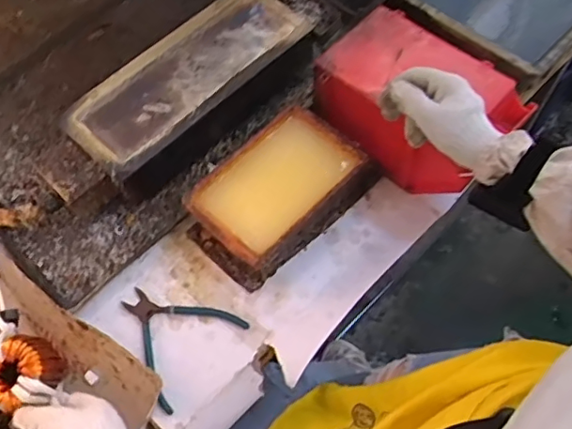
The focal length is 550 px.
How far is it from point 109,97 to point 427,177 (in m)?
0.425

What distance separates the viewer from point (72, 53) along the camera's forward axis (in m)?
0.876

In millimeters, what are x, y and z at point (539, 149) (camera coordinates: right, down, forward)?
(252, -64, 551)

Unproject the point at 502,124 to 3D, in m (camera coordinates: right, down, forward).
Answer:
(0.280, -0.117, 0.715)

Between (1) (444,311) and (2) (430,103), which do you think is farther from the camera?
(1) (444,311)

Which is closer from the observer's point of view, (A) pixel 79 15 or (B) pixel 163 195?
(B) pixel 163 195

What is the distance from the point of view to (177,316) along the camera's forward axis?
0.662 metres

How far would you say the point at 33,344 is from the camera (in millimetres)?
618

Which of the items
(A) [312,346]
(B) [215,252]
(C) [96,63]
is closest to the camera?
(A) [312,346]

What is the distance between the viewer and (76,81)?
0.846 meters

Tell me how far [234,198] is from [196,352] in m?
0.184

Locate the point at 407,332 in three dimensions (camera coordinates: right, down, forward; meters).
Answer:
(0.332, 0.324, 1.534)

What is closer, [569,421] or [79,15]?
[569,421]

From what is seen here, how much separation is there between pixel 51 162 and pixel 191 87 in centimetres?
20.0

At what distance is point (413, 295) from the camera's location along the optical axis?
158.0cm

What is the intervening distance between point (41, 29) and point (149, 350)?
587 millimetres

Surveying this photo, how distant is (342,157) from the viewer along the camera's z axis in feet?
2.280

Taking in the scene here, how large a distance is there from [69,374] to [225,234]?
24.6 centimetres

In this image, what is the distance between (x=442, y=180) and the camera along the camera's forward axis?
0.662 m

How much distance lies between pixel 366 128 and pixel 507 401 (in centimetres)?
34.9

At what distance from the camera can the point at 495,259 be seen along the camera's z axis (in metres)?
1.608

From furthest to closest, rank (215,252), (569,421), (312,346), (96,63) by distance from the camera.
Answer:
1. (96,63)
2. (215,252)
3. (312,346)
4. (569,421)

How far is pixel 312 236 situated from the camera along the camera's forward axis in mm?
706
